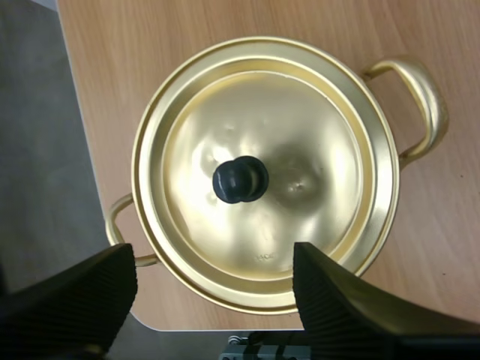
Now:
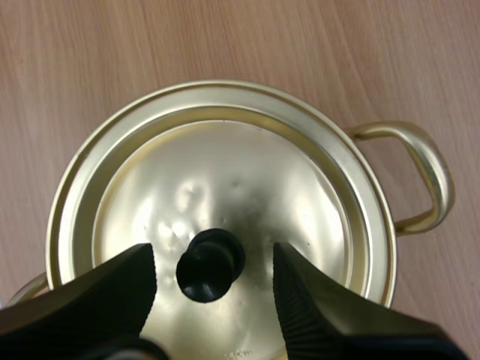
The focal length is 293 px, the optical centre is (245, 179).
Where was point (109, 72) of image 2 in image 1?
[176, 45]
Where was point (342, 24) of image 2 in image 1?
out of view
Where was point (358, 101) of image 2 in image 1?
[393, 49]
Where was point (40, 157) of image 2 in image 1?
[129, 118]
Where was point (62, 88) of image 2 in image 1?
[142, 63]
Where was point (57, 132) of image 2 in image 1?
[140, 98]
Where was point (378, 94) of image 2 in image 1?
[414, 39]
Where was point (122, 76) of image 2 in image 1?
[185, 47]
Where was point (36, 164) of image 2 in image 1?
[126, 124]
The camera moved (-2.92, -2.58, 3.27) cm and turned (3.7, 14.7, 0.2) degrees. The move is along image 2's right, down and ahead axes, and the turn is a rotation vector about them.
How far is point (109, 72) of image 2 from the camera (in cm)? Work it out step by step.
Match in image 1: (176, 45)
Lens distortion: small
With the camera's turn undone = (176, 45) rotated by (-3.7, -14.7, -0.2) degrees = (92, 56)
Shift in x = 92 − 109 = -17 px
Pixels from centre = 92 − 245 = -153 px
Depth = (focal length × move right − pixels from centre × move ahead) ÷ shift = (293 × (-2.92) − (-153) × 3.27) ÷ (-17) = (-855.56 − (-500.31)) ÷ (-17) = -355.25 ÷ (-17) = 20.9 cm
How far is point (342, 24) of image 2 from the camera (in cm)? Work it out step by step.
Match in image 1: out of view, so can't triangulate
Estimated depth ≈ 20.2 cm
